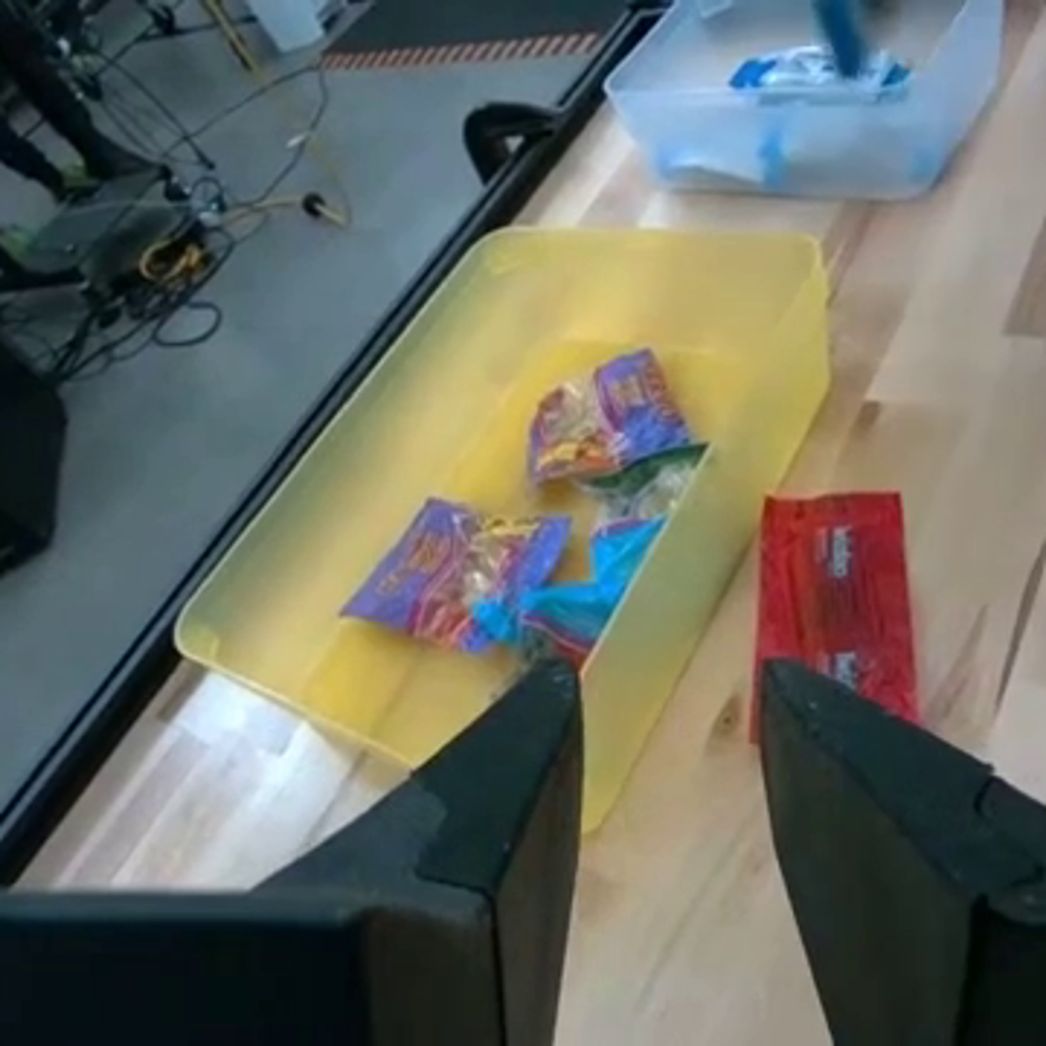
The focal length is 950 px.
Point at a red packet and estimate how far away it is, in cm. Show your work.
Pixel: (832, 541)
Edge pixels: (759, 608), (907, 608)
Apparent span = 907 − 759 = 148 px
Physical span ≈ 5.2 cm
Distance from the camera = focal length × physical span / apparent span = 950 × 5.2 / 148 = 33.4 cm
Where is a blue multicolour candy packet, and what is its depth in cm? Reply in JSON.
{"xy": [466, 562], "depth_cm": 40.7}
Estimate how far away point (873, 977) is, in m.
0.074
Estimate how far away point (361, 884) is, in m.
0.058
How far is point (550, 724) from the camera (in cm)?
8.6
